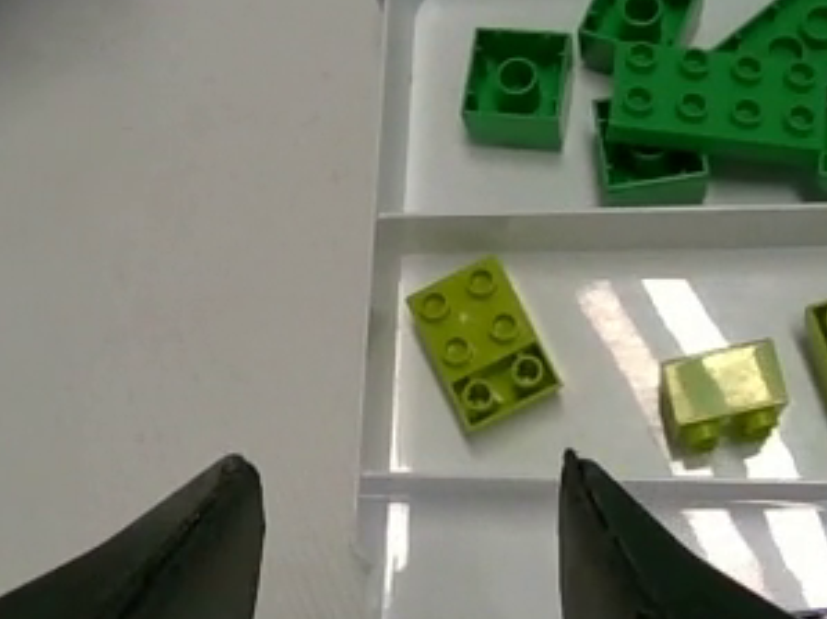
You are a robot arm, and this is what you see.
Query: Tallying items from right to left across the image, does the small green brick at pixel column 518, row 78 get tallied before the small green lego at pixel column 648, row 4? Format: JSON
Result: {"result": "no"}
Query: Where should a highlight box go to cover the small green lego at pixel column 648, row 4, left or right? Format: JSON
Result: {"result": "right"}
